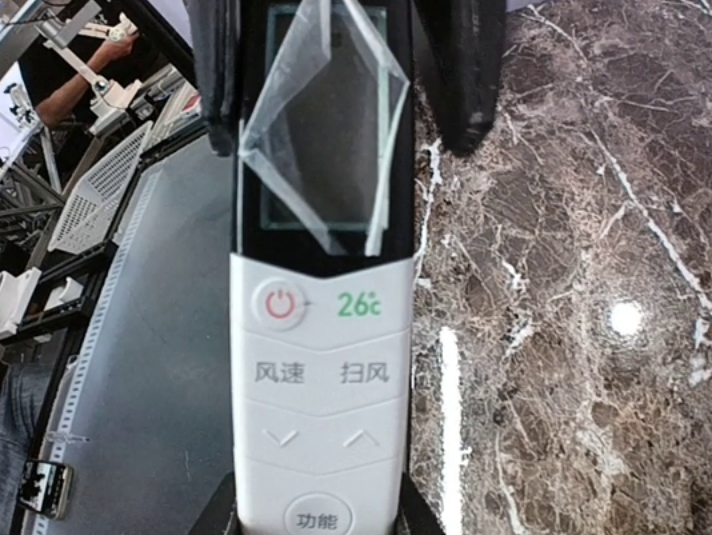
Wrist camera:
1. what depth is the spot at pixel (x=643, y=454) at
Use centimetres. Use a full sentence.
The spot at pixel (x=643, y=454) sits 21.5 centimeters from the camera.
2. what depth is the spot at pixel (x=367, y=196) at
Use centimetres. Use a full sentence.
The spot at pixel (x=367, y=196) sits 6.7 centimeters from the camera.
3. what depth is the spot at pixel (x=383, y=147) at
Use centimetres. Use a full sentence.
The spot at pixel (x=383, y=147) sits 6.6 centimeters from the camera.
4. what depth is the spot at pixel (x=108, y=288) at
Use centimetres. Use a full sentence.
The spot at pixel (x=108, y=288) sits 62.0 centimeters from the camera.
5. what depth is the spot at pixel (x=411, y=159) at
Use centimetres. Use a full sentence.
The spot at pixel (x=411, y=159) sits 6.8 centimeters from the camera.
